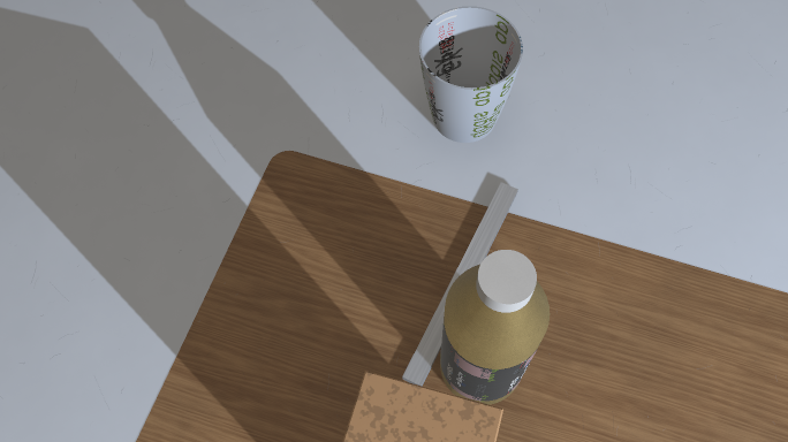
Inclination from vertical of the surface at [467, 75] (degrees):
9°
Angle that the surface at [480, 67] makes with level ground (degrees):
82°
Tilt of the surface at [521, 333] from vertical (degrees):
27°
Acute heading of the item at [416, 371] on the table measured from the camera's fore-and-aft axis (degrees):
31°
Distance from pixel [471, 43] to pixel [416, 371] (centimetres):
26.6 centimetres
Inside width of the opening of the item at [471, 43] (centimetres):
7.4 centimetres
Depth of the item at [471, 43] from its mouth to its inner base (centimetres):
8.1 centimetres
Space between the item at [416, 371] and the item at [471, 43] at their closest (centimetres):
4.5 centimetres
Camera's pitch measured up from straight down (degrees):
26°
